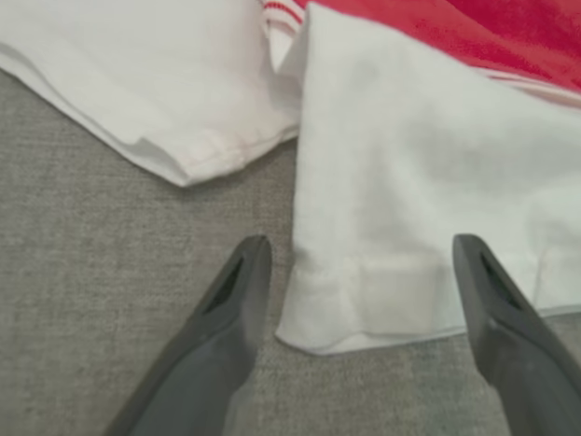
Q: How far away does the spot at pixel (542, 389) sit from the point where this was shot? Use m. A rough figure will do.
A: ~0.06 meters
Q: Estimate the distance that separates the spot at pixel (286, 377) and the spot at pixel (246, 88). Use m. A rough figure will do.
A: ~0.09 meters
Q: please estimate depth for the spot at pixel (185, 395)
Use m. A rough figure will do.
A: ~0.07 meters
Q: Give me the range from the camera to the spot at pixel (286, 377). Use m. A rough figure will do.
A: ~0.11 meters
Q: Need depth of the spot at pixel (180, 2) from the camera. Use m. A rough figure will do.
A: ~0.17 meters
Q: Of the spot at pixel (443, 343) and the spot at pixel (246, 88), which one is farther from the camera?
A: the spot at pixel (246, 88)
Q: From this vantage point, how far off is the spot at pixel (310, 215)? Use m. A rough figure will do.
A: ~0.10 meters
